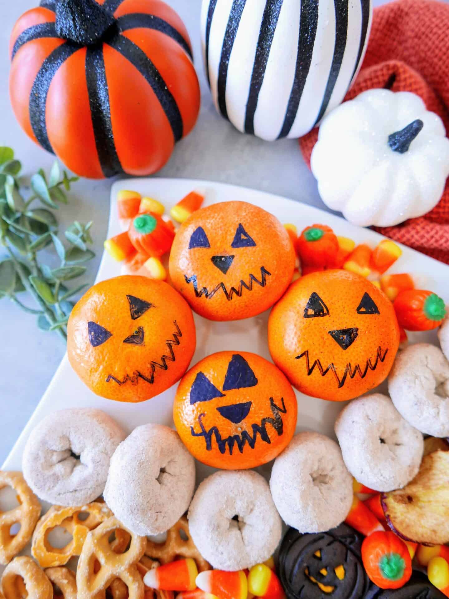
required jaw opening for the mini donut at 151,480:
1.9 in
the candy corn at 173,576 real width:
0.5 in
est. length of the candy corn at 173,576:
1.0 in
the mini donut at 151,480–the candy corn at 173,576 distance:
2.1 in
